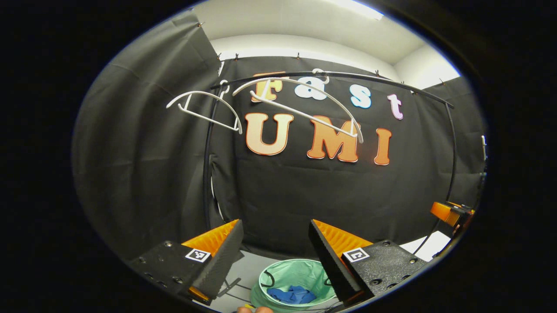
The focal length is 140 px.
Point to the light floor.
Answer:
(250,269)

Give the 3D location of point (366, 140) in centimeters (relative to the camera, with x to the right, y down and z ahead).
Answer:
(56.1, -13.2, 75.6)

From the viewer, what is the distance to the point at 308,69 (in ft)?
2.670

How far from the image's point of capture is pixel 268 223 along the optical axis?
918 mm

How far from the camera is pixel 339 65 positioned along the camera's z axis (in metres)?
0.766

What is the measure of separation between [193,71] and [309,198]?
120.0 centimetres

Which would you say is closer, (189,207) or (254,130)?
(189,207)

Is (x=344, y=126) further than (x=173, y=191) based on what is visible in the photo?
Yes

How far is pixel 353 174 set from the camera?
786 millimetres

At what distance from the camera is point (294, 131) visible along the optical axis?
83.5 cm

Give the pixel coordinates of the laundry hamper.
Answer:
(296, 284)

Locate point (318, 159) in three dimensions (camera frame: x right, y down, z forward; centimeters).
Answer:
(24.3, 0.7, 82.2)

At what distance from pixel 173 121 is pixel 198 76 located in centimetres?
41.0

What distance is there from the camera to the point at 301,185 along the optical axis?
33.60 inches

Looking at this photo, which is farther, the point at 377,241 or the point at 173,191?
the point at 377,241

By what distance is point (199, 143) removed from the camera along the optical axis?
0.797m

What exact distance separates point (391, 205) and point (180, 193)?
1.423 m

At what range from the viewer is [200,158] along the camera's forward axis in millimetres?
807

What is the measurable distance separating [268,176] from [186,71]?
0.921 metres
